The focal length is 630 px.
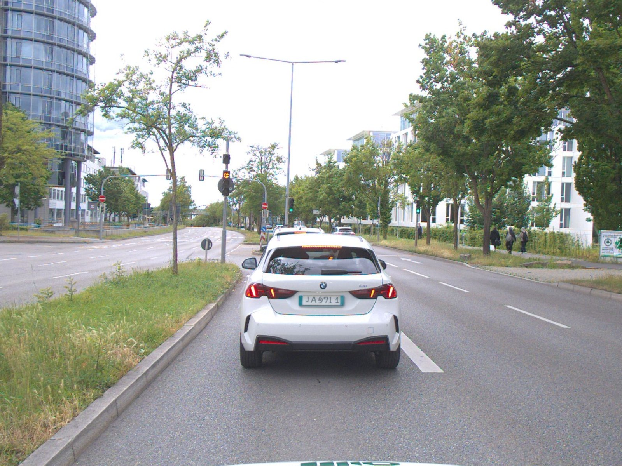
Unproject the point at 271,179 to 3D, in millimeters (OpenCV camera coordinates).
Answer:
(-4218, -5449, 66438)

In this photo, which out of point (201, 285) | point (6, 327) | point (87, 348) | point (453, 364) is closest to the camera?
point (87, 348)

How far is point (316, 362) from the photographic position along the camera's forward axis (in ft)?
21.2

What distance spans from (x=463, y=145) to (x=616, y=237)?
8.40m

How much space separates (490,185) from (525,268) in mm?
7332

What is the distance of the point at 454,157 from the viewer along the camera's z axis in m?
35.1

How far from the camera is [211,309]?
10977 mm

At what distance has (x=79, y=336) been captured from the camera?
20.8 ft

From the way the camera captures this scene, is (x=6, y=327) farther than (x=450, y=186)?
No

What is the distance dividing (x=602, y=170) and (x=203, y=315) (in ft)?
86.5

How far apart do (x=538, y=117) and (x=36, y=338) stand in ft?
60.3

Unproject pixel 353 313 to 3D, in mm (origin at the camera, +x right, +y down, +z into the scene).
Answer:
(441, 799, 6484)

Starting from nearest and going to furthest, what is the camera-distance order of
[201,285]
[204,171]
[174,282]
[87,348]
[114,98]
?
[87,348] < [201,285] < [174,282] < [114,98] < [204,171]

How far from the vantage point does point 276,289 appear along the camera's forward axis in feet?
21.5

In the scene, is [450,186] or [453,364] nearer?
[453,364]

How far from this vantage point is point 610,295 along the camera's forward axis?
15.0m

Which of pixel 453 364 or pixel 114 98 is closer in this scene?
pixel 453 364

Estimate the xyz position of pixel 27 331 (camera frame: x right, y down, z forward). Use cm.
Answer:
(-303, 100, 674)

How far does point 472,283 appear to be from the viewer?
1886cm

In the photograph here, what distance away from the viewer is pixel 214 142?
1522 centimetres

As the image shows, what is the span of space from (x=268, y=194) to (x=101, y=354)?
5275cm

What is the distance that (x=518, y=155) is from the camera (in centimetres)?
3328

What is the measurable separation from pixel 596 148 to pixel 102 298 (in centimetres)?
2771
